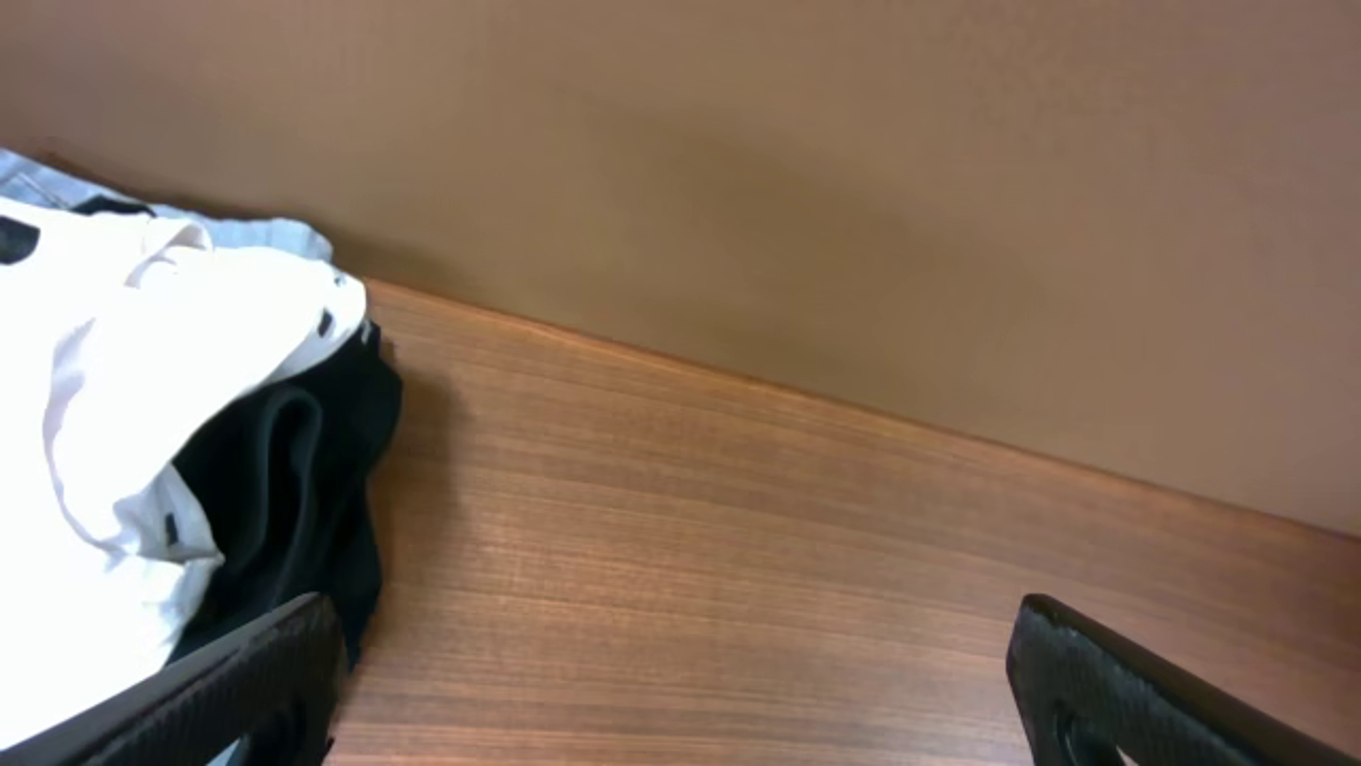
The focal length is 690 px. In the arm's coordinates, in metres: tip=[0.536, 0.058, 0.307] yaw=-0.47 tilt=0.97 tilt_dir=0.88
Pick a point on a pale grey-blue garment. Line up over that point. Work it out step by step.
Pale grey-blue garment: pixel (266, 230)
Spot straight below the gripper: (496, 712)
Offset right in the picture ≈ -0.162 m
Offset up in the picture ≈ 0.240 m
Picture right, in the arm's axes = (cos(yaw), sin(yaw)) = (cos(-0.47), sin(-0.47)) = (0.892, -0.453)
Picture up, in the arm's axes = (-sin(yaw), cos(yaw)) = (0.453, 0.892)
Move = offset right × picture right + offset up × picture up = -0.162 × (0.892, -0.453) + 0.240 × (0.453, 0.892) = (-0.036, 0.287) m
Target = tip + move = (0.536, 0.058) + (-0.036, 0.287) = (0.500, 0.345) m
Distance to move = √((-0.036)² + 0.287²) = 0.289 m
Lined up to begin with (within 0.02 m)? 0.289 ≥ 0.02, so no
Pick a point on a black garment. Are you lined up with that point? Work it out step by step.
Black garment: pixel (277, 460)
Spot straight below the gripper: (496, 712)
Offset right in the picture ≈ -0.104 m
Offset up in the picture ≈ 0.082 m
Picture right, in the arm's axes = (cos(yaw), sin(yaw)) = (cos(-0.47), sin(-0.47)) = (0.892, -0.453)
Picture up, in the arm's axes = (-sin(yaw), cos(yaw)) = (0.453, 0.892)
Move = offset right × picture right + offset up × picture up = -0.104 × (0.892, -0.453) + 0.082 × (0.453, 0.892) = (-0.056, 0.120) m
Target = tip + move = (0.536, 0.058) + (-0.056, 0.120) = (0.480, 0.178) m
Distance to move = √((-0.056)² + 0.120²) = 0.132 m
Lined up (within 0.02 m)? 0.132 ≥ 0.02, so no
